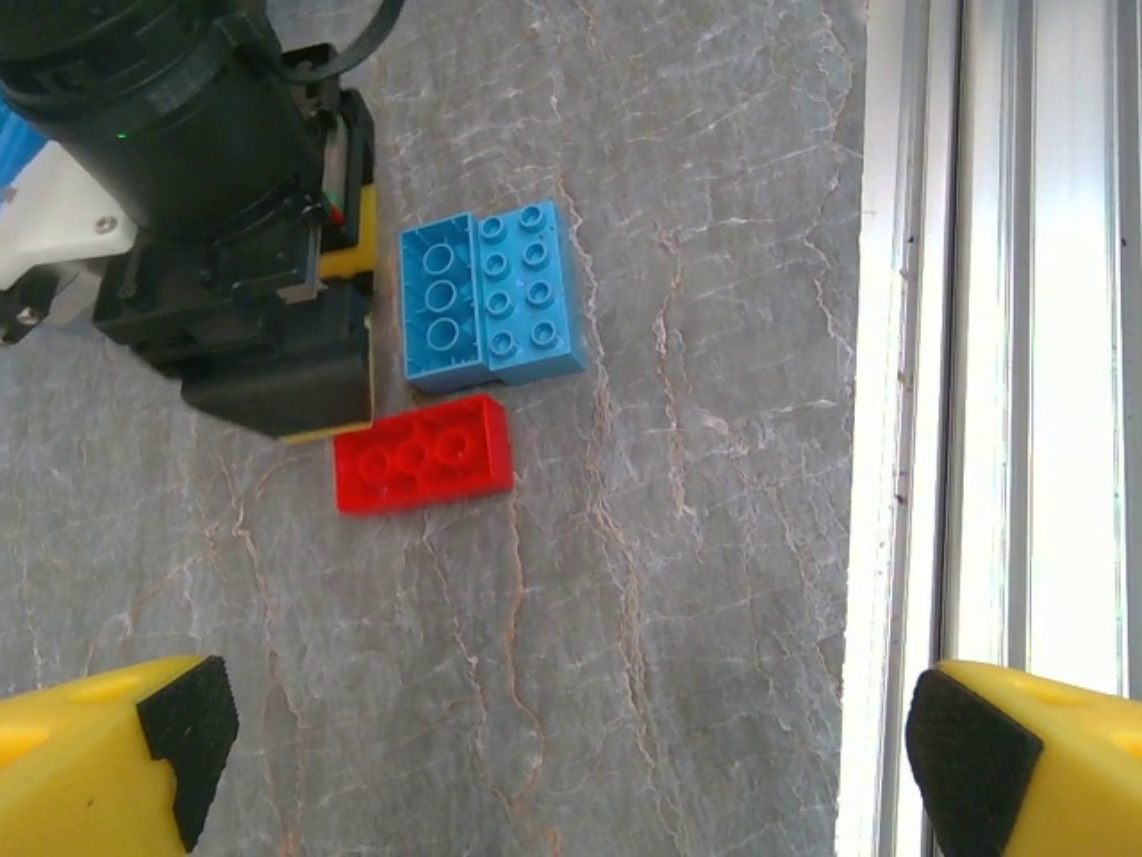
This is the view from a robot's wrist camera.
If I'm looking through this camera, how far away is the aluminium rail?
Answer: ~0.223 meters
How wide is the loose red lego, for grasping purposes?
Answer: ~0.034 meters
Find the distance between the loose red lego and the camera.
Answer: ~0.252 meters
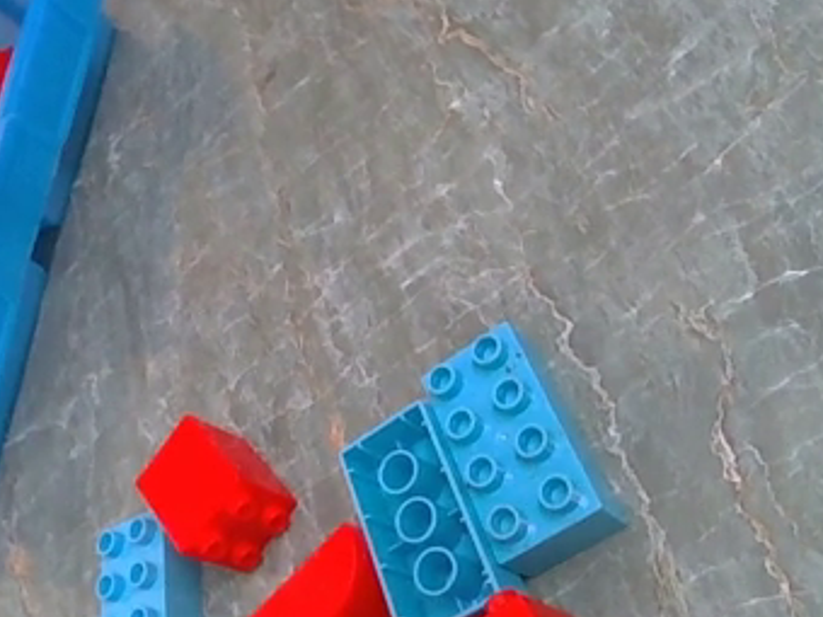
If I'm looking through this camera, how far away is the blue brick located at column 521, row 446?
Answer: ~0.254 meters
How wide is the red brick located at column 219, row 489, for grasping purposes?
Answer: ~0.048 meters
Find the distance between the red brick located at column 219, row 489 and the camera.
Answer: ~0.304 meters
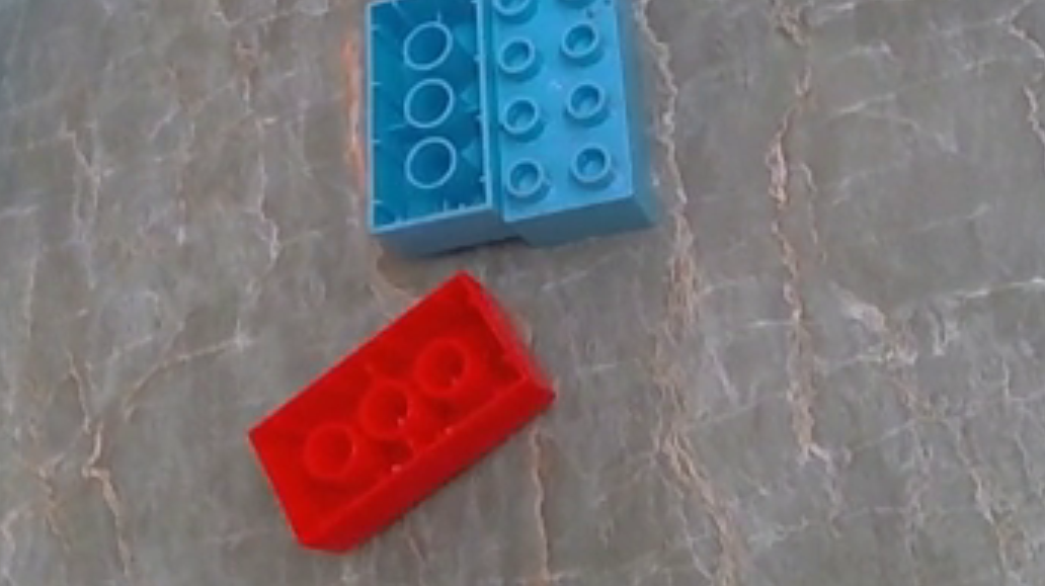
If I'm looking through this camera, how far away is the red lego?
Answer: ~0.274 meters
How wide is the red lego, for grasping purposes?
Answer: ~0.036 meters
